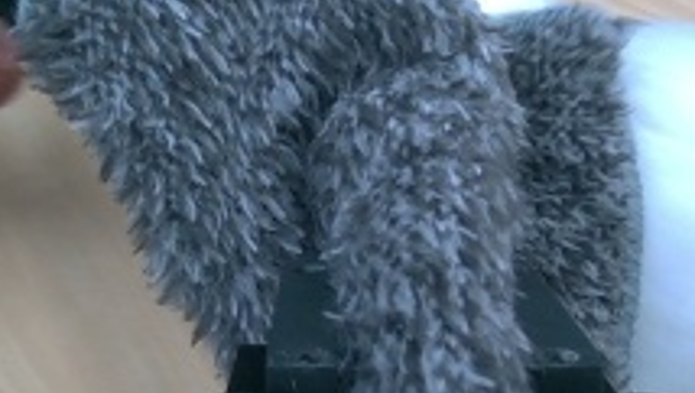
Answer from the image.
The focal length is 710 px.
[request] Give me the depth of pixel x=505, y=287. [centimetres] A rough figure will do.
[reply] 8 centimetres
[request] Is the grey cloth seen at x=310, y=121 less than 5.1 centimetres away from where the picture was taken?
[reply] nope
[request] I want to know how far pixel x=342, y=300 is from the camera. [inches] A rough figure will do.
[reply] 3 inches
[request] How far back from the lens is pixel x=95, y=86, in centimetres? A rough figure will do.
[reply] 9 centimetres
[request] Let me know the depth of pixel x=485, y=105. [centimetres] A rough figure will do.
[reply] 9 centimetres
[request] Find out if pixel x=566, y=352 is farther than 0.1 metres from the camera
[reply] nope
